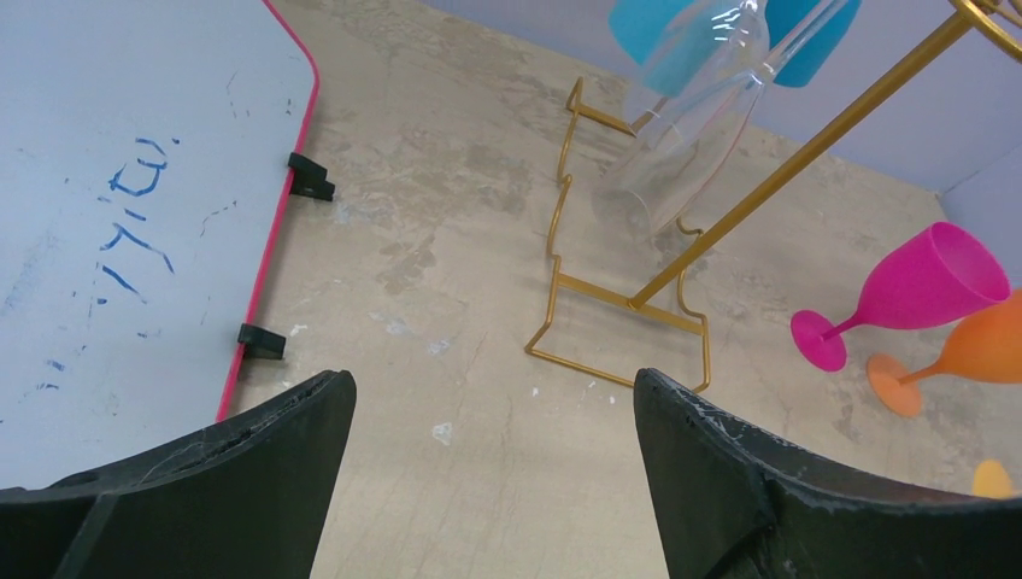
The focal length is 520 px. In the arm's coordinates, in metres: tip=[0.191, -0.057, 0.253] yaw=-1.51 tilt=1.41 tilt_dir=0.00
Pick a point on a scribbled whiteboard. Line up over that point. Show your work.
Scribbled whiteboard: pixel (158, 91)
Going straight down, the gripper lands at: (387, 519)
Offset right in the image ≈ -0.180 m
Offset up in the image ≈ 0.213 m
Image right, in the arm's axes = (cos(yaw), sin(yaw)) = (cos(-1.51), sin(-1.51)) = (0.061, -0.998)
Image up, in the arm's axes = (-sin(yaw), cos(yaw)) = (0.998, 0.061)
Move = offset right × image right + offset up × image up = -0.180 × (0.061, -0.998) + 0.213 × (0.998, 0.061) = (0.202, 0.193) m
Target = tip + move = (0.191, -0.057) + (0.202, 0.193) = (0.393, 0.136) m
Length of the move = √(0.202² + 0.193²) = 0.279 m
Lined up before moving (within 0.02 m)? 0.279 ≥ 0.02, so no
